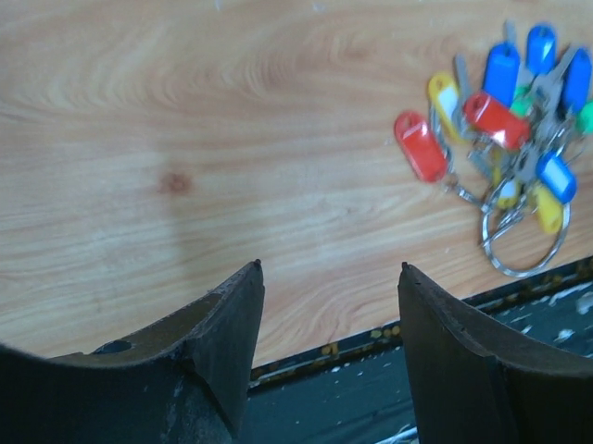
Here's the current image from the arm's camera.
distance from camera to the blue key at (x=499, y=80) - 26 cm.
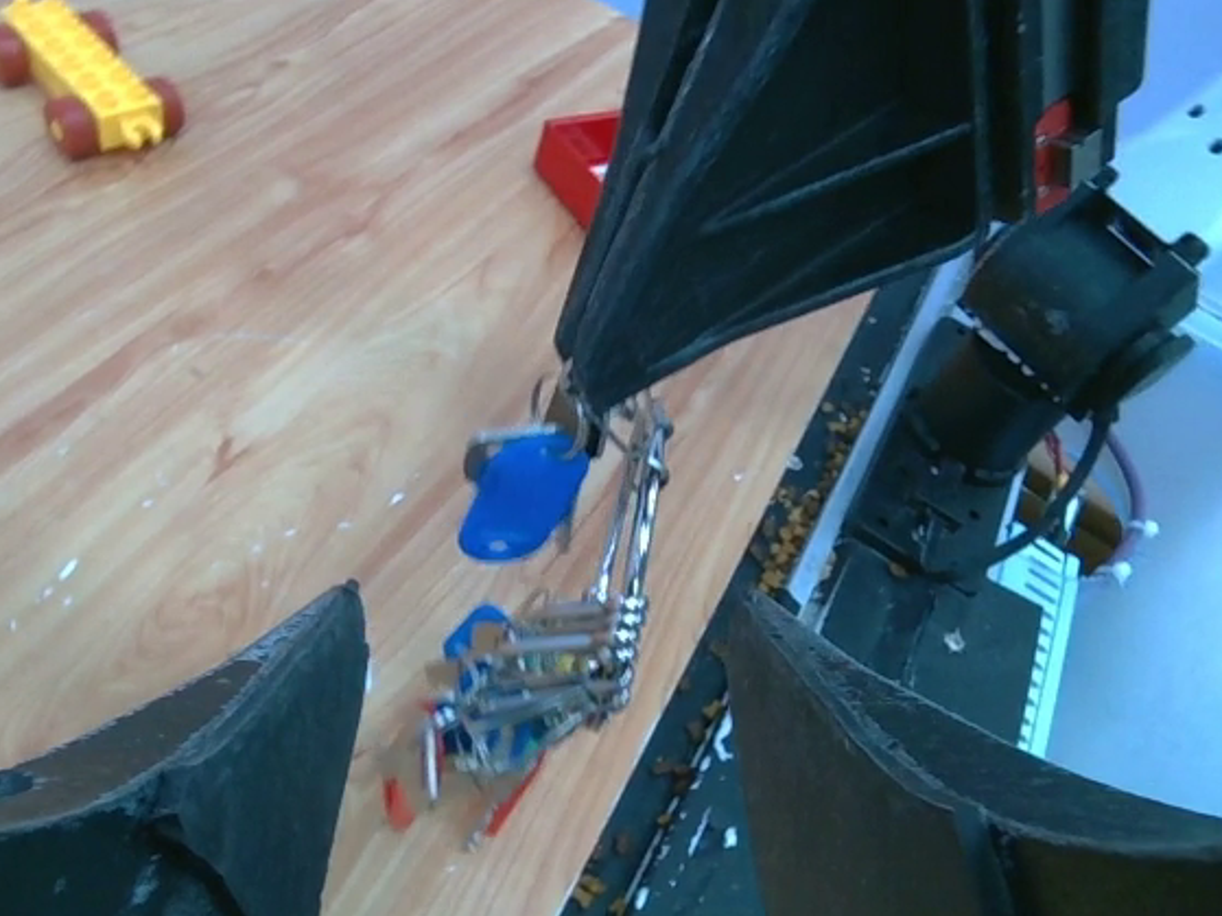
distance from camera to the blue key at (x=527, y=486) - 20 cm.
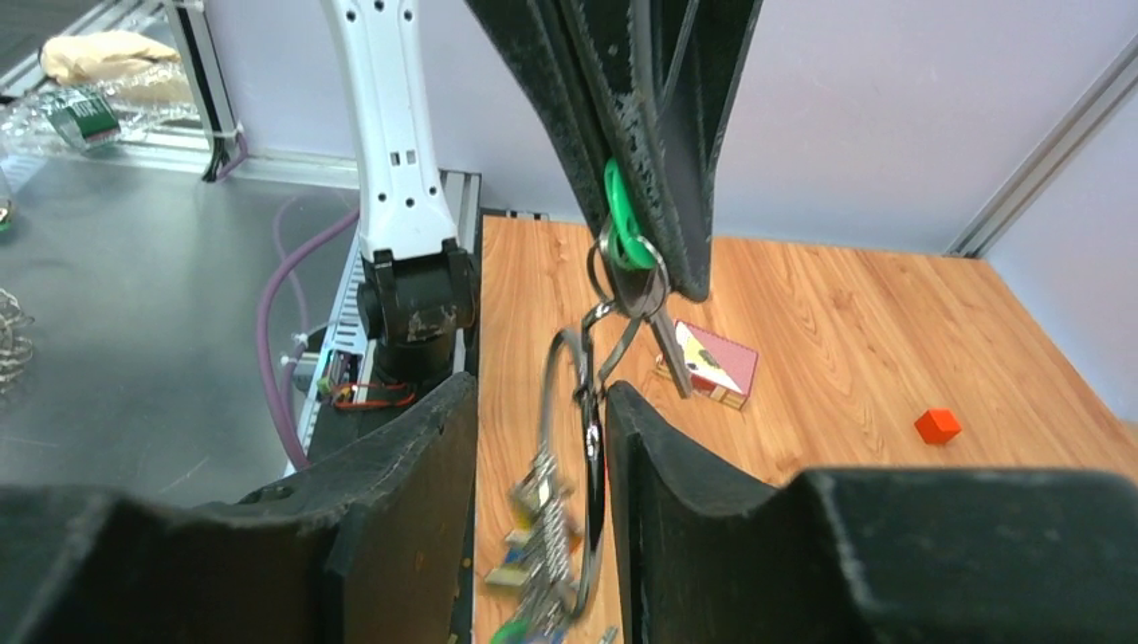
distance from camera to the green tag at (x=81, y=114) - 61 cm.
